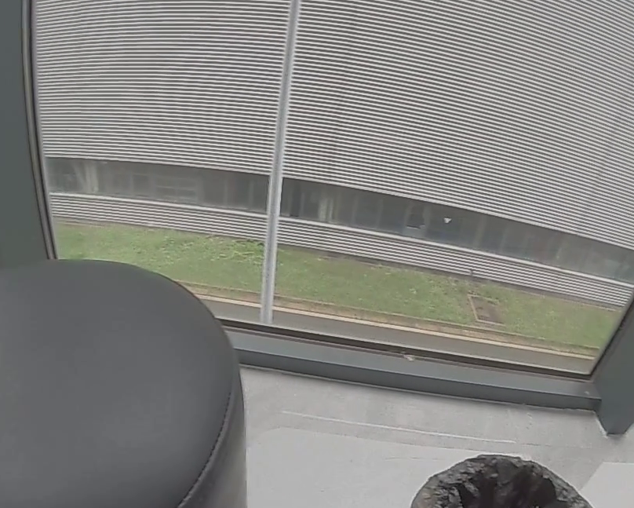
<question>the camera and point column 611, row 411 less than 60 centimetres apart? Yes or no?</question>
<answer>no</answer>
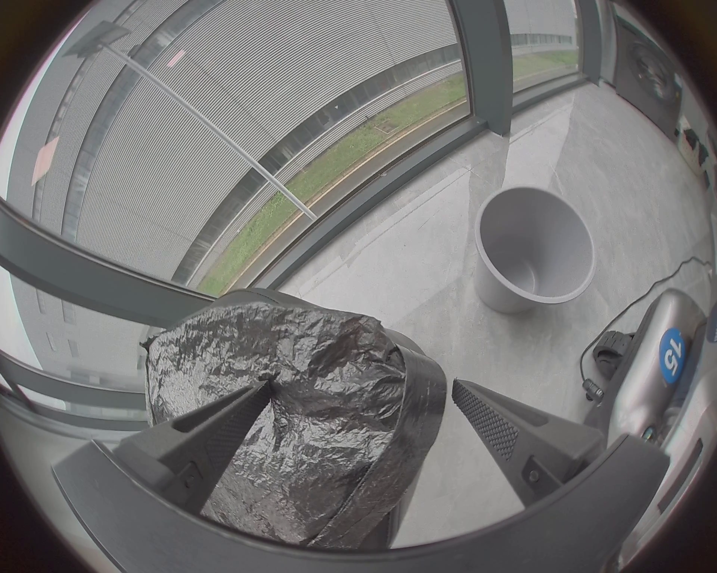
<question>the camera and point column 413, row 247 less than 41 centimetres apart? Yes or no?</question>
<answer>no</answer>
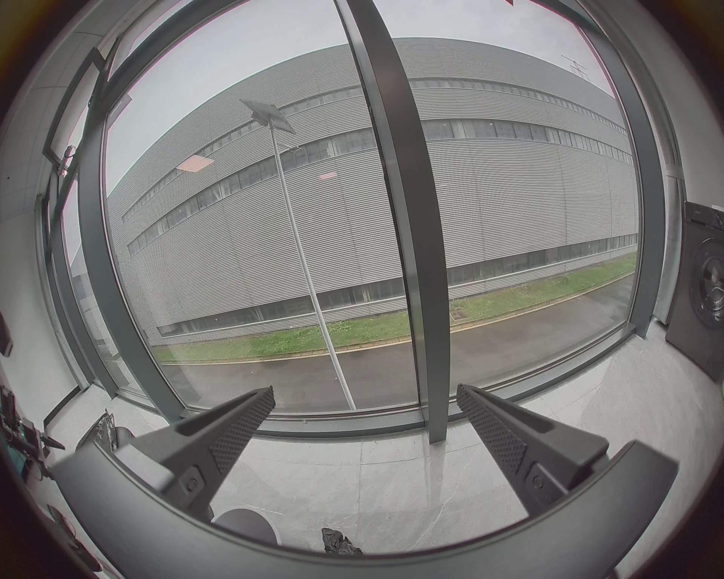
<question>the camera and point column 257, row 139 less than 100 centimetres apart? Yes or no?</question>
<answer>yes</answer>
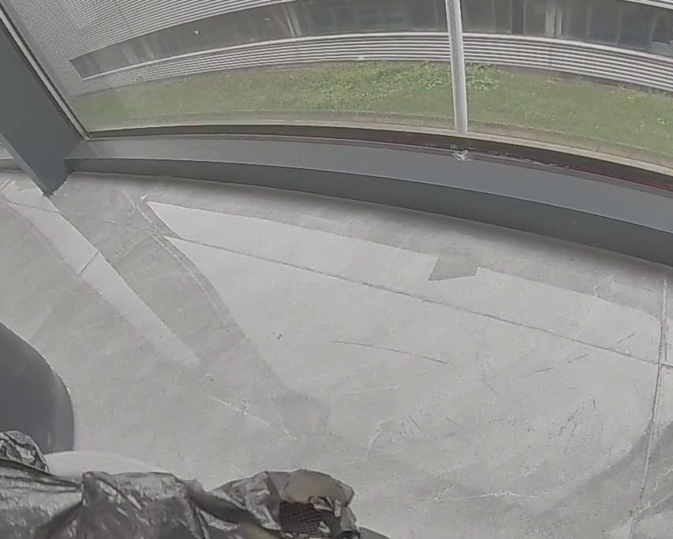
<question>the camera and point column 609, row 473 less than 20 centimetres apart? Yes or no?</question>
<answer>no</answer>
